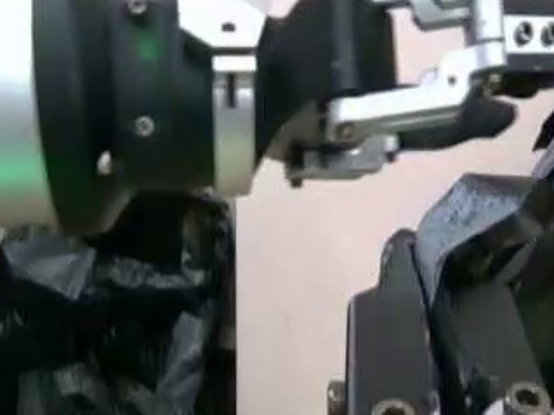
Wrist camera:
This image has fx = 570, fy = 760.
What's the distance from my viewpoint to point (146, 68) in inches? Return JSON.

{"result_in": 6.9}

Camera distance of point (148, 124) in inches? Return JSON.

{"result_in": 7.0}

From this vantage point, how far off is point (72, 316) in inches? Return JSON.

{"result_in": 36.1}

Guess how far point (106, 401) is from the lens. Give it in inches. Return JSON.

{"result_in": 32.1}

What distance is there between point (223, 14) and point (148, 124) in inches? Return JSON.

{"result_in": 1.3}

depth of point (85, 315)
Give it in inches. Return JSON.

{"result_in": 36.6}

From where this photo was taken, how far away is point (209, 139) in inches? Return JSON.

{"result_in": 7.2}

